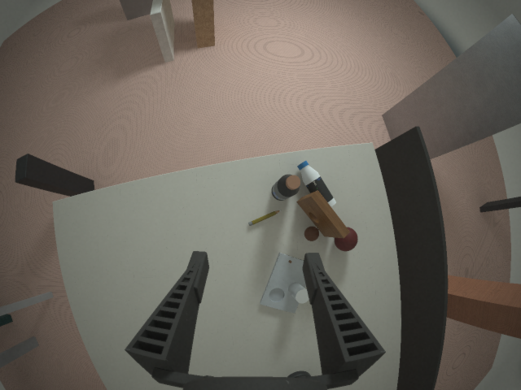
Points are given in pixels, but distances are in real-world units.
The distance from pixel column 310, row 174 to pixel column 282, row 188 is 113 mm.
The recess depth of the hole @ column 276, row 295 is 9 mm.
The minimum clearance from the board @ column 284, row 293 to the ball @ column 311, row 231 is 55 mm.
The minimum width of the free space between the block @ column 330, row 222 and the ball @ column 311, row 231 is 8 mm.
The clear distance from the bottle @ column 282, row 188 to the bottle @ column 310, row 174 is 36 mm.
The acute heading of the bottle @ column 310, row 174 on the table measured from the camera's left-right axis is 57 degrees.
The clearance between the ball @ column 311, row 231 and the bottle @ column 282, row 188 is 93 mm.
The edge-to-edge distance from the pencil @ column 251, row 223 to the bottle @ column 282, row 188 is 25 mm.
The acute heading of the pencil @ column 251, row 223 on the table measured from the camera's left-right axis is 24 degrees.
